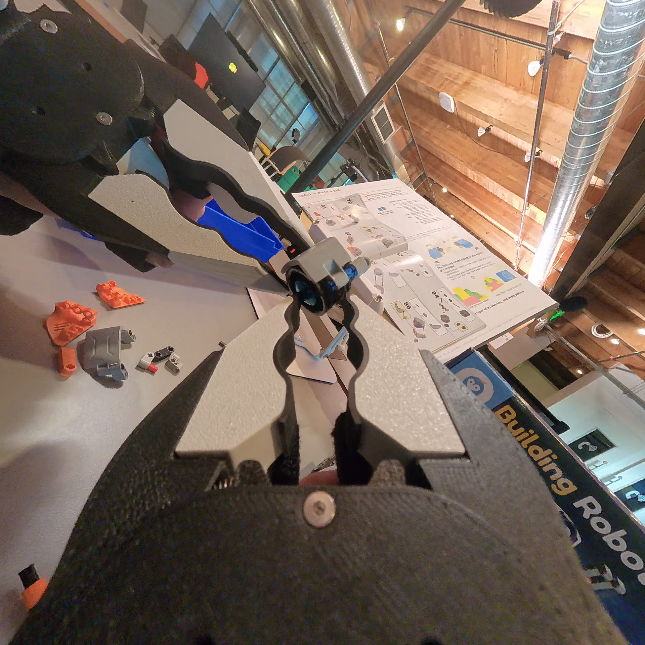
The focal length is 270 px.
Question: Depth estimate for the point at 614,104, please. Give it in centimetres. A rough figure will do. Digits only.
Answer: 178

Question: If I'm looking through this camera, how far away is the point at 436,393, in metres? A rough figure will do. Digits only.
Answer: 0.08

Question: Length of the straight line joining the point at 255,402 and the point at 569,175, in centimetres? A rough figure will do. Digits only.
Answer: 353

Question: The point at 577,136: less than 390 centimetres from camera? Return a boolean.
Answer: True

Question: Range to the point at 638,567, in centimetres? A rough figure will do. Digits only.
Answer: 23

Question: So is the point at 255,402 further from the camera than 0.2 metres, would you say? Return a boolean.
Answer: False

